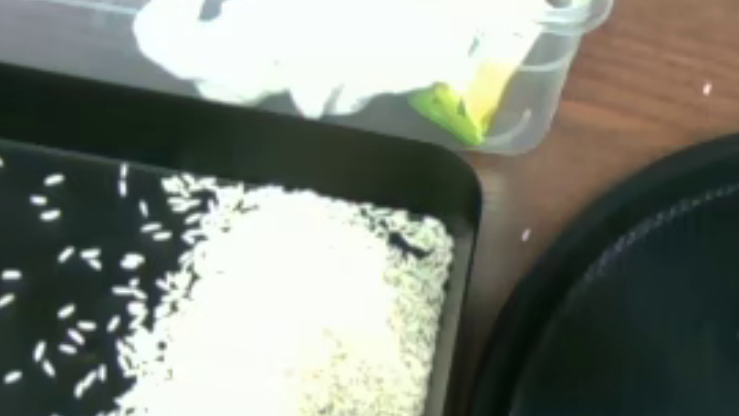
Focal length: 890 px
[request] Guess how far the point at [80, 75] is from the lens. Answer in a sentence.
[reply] From the viewpoint of this photo, the point at [80, 75] is 40.5 centimeters away.
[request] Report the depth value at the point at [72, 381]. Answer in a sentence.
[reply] The camera is separated from the point at [72, 381] by 34.9 centimeters.
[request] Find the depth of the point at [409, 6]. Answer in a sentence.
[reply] From the lens, the point at [409, 6] is about 32.7 centimeters away.
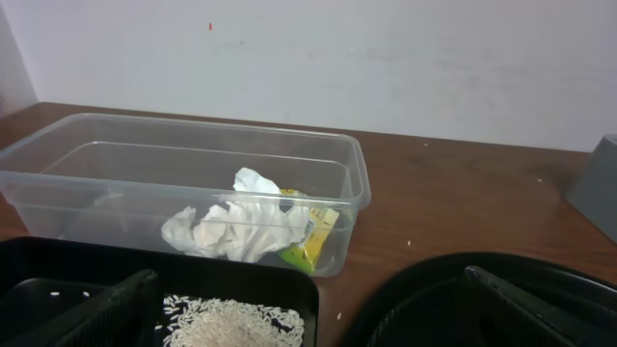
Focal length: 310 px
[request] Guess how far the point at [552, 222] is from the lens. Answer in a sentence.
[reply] From the viewpoint of this photo, the point at [552, 222] is 40.8 centimeters away.
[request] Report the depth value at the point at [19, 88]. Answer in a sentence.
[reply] The camera is separated from the point at [19, 88] by 58.6 centimeters.
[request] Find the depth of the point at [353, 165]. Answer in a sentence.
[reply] From the lens, the point at [353, 165] is about 31.4 centimeters away.
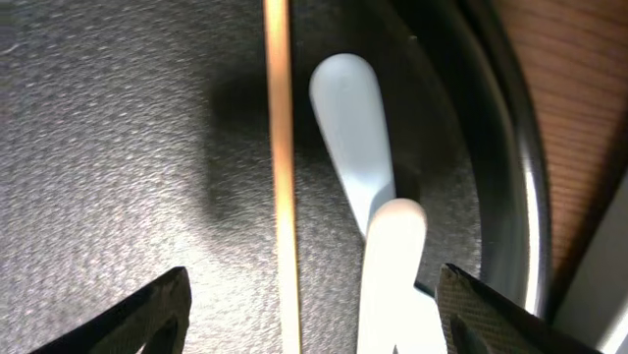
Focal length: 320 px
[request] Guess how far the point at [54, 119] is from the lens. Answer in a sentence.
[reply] From the viewpoint of this photo, the point at [54, 119] is 10.3 centimeters away.
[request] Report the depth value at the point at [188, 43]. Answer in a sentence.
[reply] The camera is separated from the point at [188, 43] by 10.2 centimeters.
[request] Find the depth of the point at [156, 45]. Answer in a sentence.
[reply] From the lens, the point at [156, 45] is about 10.1 centimeters away.
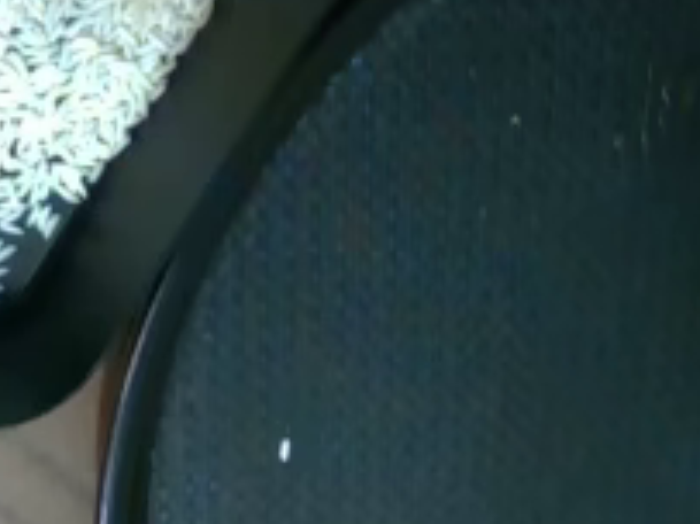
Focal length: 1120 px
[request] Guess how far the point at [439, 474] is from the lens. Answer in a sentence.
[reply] From the viewpoint of this photo, the point at [439, 474] is 30.8 centimeters away.
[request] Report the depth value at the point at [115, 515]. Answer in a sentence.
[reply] The camera is separated from the point at [115, 515] by 26.4 centimeters.
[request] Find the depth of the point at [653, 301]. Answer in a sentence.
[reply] From the lens, the point at [653, 301] is about 31.5 centimeters away.
